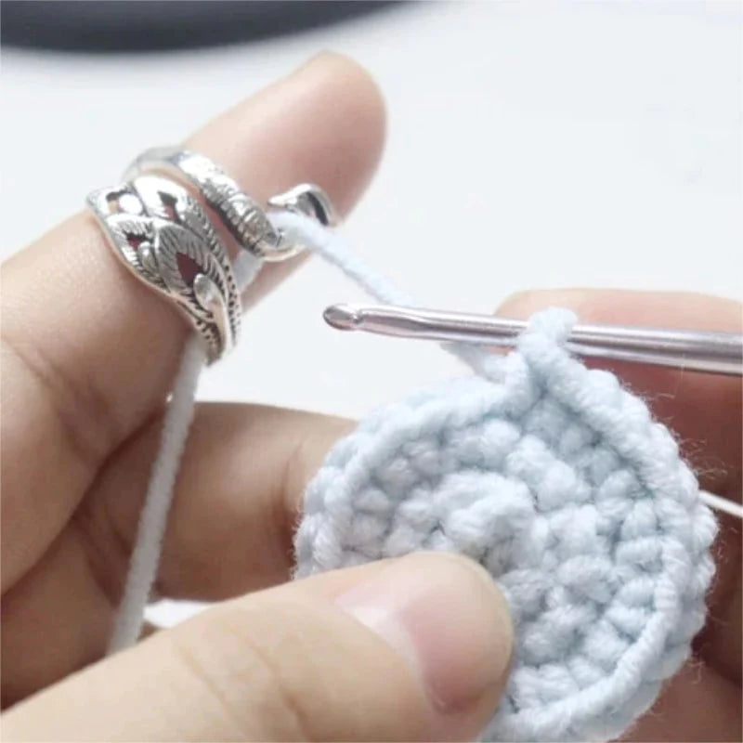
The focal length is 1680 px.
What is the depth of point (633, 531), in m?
0.147
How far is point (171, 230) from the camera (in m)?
0.169
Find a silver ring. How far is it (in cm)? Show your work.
Pixel: (193, 238)
Opposite edges: (91, 193), (286, 258)
Span in pixels = √((286 − 91)² + (258 − 193)²) = 206 px
True span ≈ 2.1 cm
Depth = focal length × true span / span in pixels = 1680 × 2.1 / 206 = 17.1 cm
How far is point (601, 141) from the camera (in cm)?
25.5
